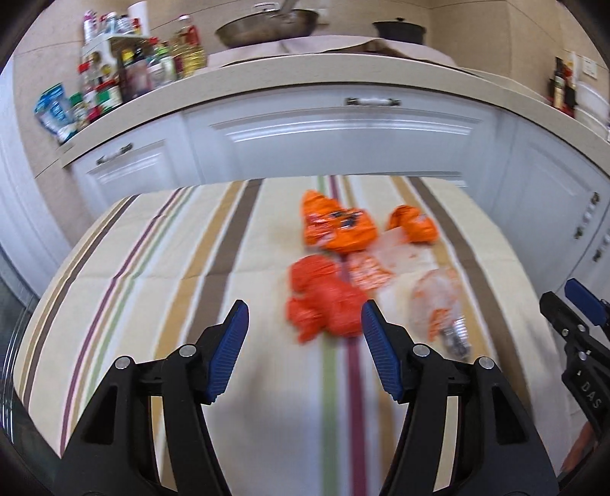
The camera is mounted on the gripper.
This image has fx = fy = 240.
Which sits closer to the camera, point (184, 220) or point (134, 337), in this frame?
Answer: point (134, 337)
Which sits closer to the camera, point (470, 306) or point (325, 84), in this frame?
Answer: point (470, 306)
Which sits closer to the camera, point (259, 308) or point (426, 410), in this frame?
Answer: point (426, 410)
